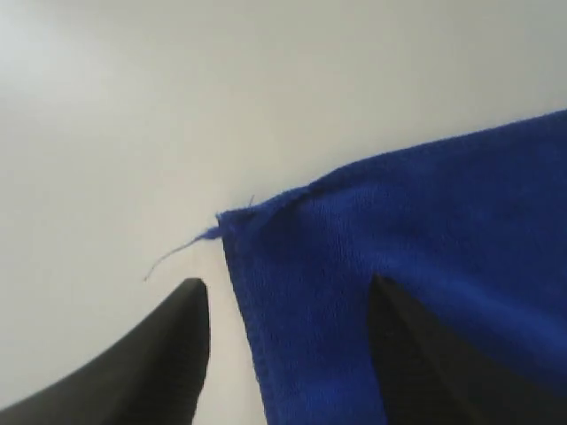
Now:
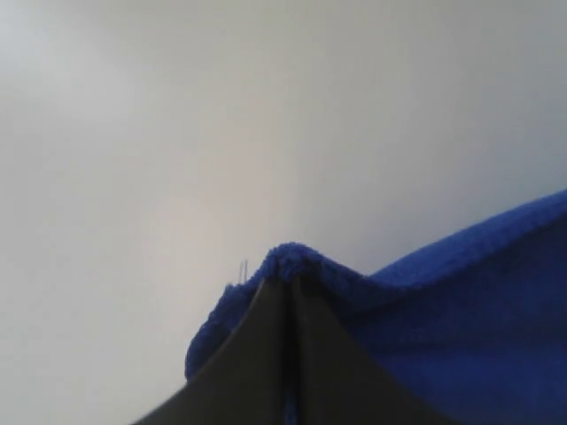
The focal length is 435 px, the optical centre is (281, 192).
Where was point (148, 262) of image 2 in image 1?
[108, 255]
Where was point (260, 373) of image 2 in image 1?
on the gripper
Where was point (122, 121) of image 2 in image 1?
[66, 88]
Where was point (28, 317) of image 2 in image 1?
out of view
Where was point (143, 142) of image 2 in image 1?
[91, 111]
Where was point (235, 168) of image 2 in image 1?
[203, 133]
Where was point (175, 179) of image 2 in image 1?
[133, 152]
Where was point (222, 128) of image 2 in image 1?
[185, 86]
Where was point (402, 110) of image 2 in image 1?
[405, 41]
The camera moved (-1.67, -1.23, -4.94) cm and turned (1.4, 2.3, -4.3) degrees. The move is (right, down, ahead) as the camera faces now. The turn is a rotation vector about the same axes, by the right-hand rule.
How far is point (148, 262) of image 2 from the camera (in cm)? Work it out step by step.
Same point in image 1: (108, 255)
Lens distortion: small
With the camera's turn undone = (108, 255) rotated by (-1.4, -2.3, 4.3) degrees = (82, 253)
Parallax in x = 82 - 148 = -66 px
Pixels from centre = 82 - 281 = -199 px
Depth = (focal length · move right - pixels from centre · move ahead) / parallax = (435 · (-1.67) - (-199) · (-4.94)) / (-66) = (-726.45 - 983.06) / (-66) = -1709.51 / (-66) = 25.9 cm
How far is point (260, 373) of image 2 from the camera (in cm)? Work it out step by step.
Same point in image 1: it moves with the camera, so can't triangulate
Estimated depth ≈ 7.3 cm
